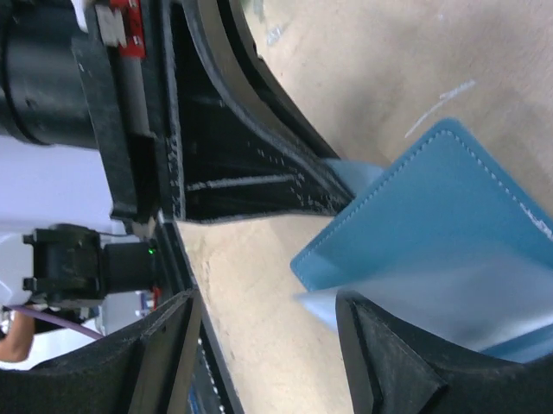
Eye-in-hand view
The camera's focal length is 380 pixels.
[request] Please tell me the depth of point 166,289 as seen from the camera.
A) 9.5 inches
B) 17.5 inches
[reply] B)
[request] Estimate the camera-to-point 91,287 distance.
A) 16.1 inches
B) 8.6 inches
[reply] A)
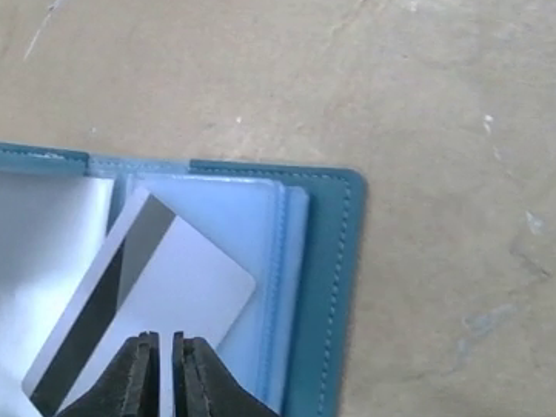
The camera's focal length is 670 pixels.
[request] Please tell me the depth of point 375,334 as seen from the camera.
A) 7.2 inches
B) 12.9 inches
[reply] A)
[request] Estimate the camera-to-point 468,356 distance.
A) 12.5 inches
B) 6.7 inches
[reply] B)
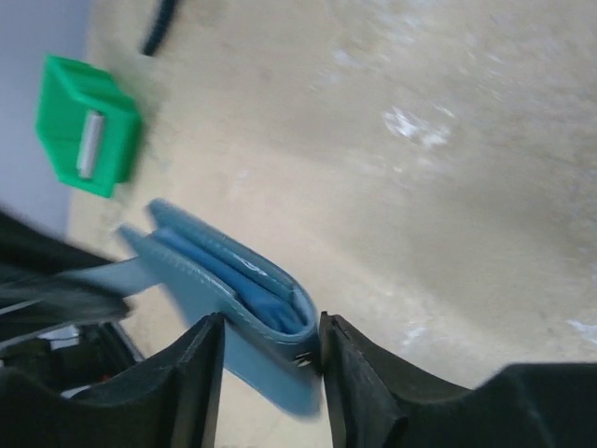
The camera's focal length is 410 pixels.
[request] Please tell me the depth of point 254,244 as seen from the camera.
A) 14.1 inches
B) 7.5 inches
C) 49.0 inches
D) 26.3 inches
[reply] A)
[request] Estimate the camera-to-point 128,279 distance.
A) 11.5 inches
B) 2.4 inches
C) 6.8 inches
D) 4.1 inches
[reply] C)
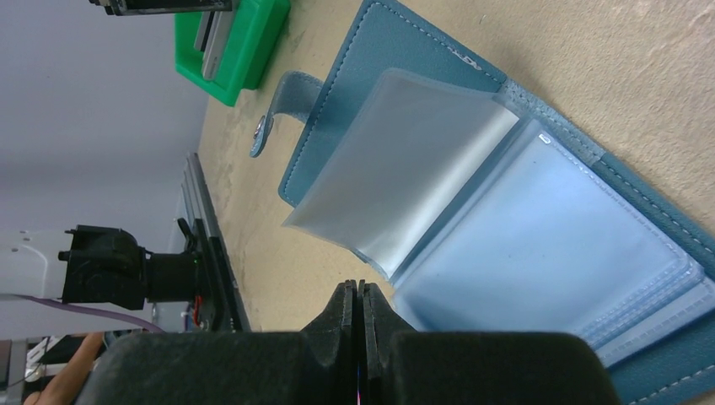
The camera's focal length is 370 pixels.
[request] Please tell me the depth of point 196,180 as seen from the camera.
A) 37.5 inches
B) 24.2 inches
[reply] B)
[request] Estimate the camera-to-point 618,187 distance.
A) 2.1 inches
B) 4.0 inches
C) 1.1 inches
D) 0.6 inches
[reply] B)
